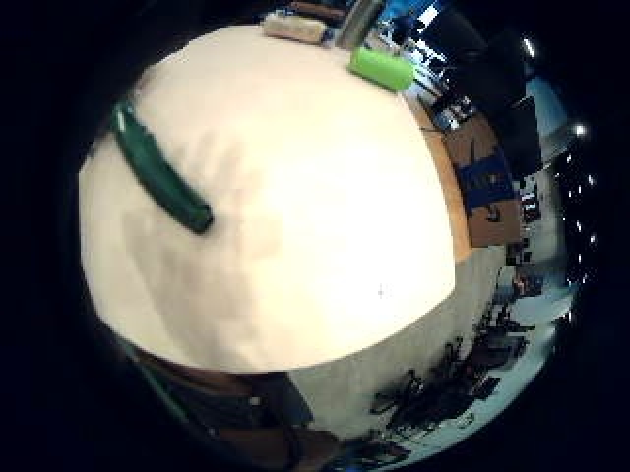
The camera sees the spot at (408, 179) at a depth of 193 millimeters.
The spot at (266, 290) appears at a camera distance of 115 millimeters.
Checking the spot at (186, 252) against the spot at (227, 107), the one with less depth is the spot at (186, 252).
